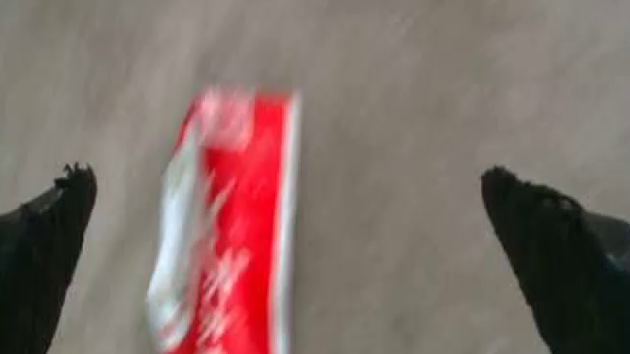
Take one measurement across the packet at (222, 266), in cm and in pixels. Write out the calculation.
Real size ≈ 8.7 cm
Opposite edges: (155, 264), (292, 270)
Size in the image = sqrt((292 - 155)^2 + (270 - 264)^2) = 137 px
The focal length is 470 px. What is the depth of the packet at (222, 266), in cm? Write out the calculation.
Depth = focal length * real size / size in the image = 470 * 8.7 / 137 = 29.8 cm
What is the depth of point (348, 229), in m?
0.315
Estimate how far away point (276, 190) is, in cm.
30.6
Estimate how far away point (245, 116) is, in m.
0.318
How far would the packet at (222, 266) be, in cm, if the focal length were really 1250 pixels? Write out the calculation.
Depth = focal length * real size / size in the image = 1250 * 8.7 / 137 = 79.4 cm
